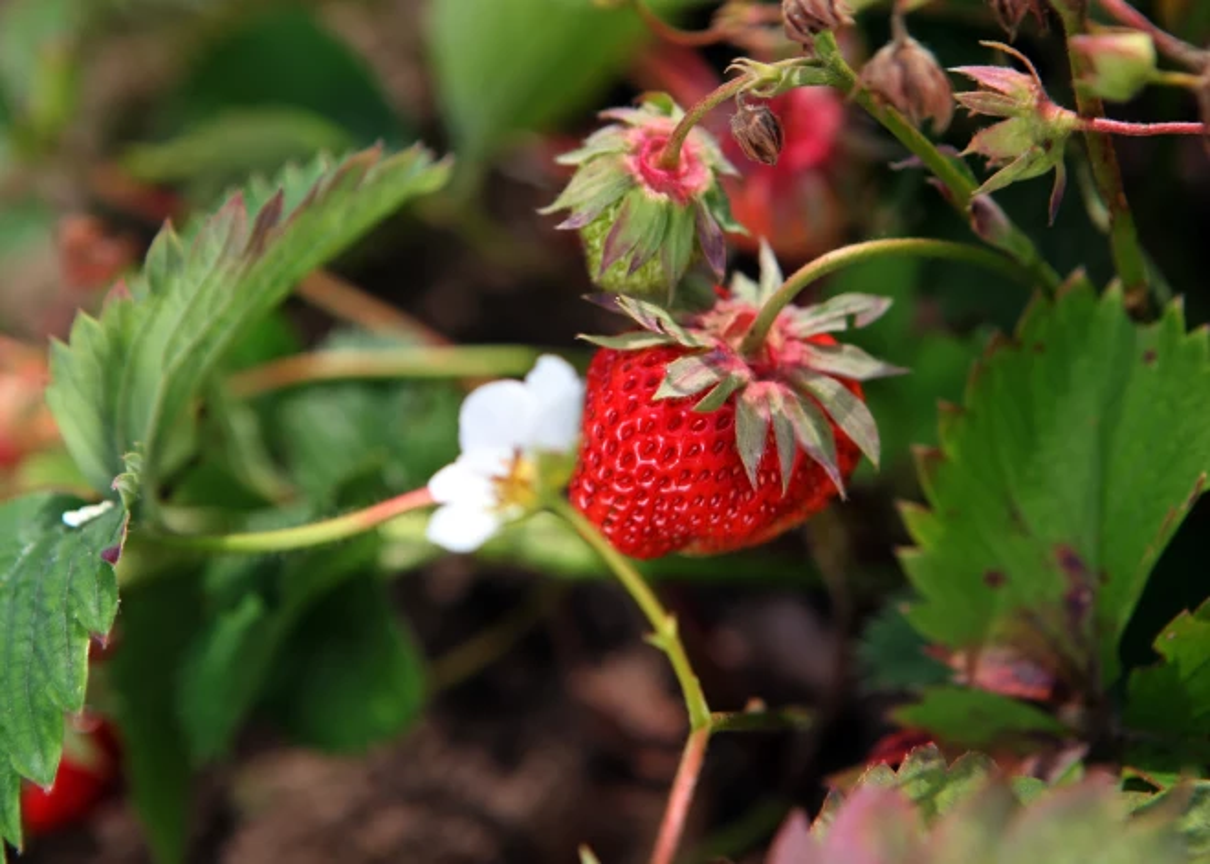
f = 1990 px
Q: Can I get the width of the green stem at [385, 367]?
A: 0.003 m.
Q: Planning a pinch grasp on the strawberry at [721, 420]: how wide is it?
A: 0.028 m.
Q: what depth is the green stem at [385, 367] at
A: 0.290 m.
Q: How much distance lies between the green leaf at [209, 303] and the green stem at [385, 367], point to point?
A: 0.075 m.
